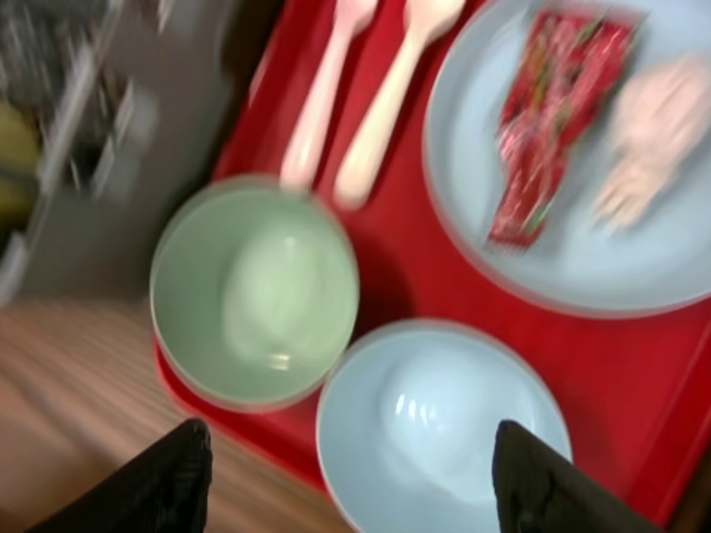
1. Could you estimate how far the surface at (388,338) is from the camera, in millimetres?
240 millimetres
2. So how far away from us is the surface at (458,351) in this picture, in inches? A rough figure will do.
10 inches
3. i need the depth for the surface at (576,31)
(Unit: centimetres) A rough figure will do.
26 centimetres
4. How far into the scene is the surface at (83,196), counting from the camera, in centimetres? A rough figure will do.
25 centimetres
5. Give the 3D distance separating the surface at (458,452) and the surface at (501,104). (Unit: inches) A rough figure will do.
8 inches
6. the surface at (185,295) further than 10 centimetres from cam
Yes
